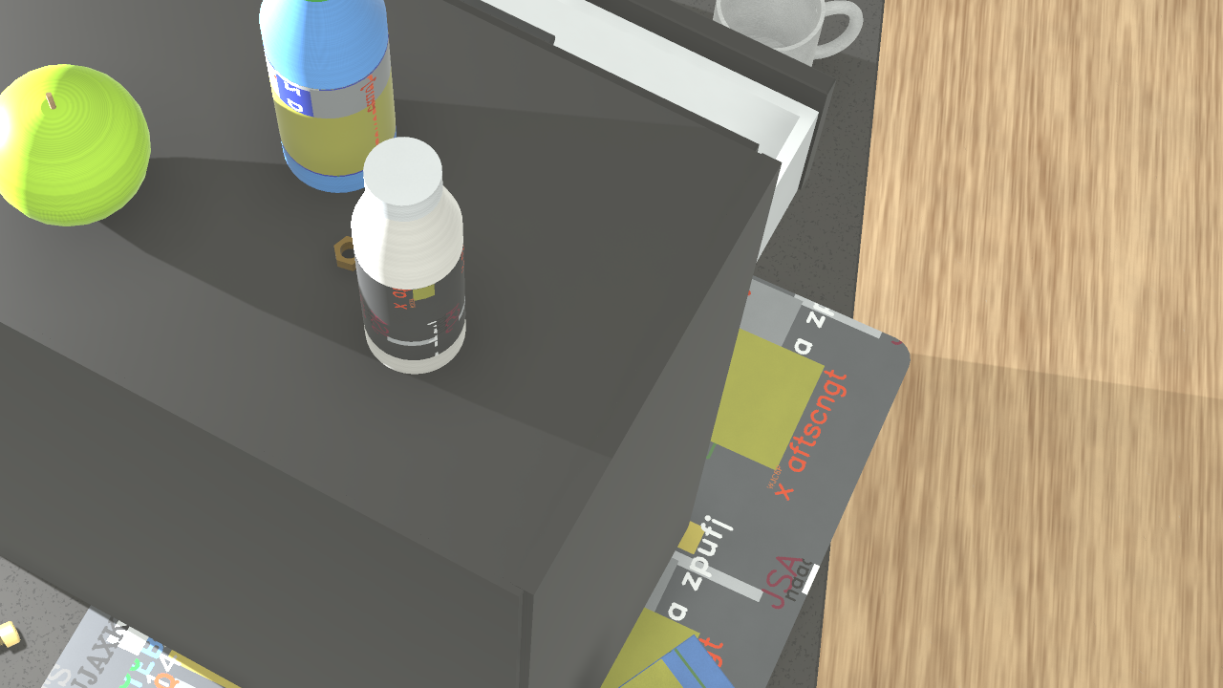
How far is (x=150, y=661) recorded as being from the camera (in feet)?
4.48

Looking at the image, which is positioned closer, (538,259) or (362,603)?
(538,259)

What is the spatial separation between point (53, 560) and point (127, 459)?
343mm

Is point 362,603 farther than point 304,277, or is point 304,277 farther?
point 362,603

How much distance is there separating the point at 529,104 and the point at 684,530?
511mm

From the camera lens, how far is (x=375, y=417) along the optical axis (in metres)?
0.90

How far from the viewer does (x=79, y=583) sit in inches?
52.53

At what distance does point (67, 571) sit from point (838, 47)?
2.226 ft

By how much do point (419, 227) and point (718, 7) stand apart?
72.7cm

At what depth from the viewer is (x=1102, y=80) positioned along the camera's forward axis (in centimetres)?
235.0

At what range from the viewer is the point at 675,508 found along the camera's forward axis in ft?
4.19

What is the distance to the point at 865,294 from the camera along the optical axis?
7.288 ft

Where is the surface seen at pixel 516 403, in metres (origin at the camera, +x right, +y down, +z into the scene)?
(-0.042, 0.026, 0.906)

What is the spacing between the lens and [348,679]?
1176 mm

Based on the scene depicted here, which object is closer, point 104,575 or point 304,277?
point 304,277

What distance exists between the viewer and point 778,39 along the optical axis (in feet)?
5.21

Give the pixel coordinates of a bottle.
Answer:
(409, 258)

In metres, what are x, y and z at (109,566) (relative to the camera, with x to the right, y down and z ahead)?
(-0.301, 0.133, 1.241)
